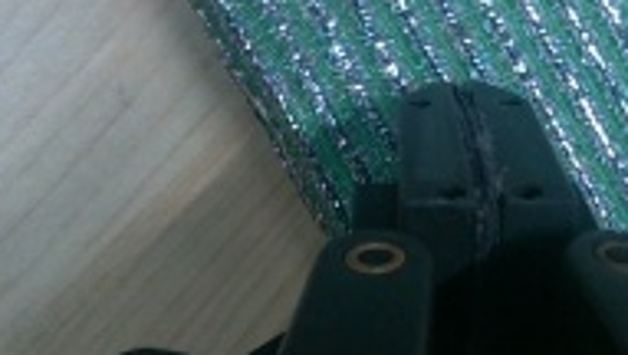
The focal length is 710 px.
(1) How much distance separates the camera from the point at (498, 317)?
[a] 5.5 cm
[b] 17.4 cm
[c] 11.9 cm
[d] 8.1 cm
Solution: [d] 8.1 cm
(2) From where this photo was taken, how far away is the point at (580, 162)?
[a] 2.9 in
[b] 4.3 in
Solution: [b] 4.3 in
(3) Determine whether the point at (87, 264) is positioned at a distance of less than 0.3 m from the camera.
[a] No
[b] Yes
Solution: [b] Yes
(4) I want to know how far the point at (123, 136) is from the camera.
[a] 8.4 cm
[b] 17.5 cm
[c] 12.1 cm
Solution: [c] 12.1 cm
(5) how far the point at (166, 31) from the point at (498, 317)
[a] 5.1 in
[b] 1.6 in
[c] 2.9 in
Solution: [c] 2.9 in
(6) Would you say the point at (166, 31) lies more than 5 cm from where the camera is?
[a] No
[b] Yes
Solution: [b] Yes
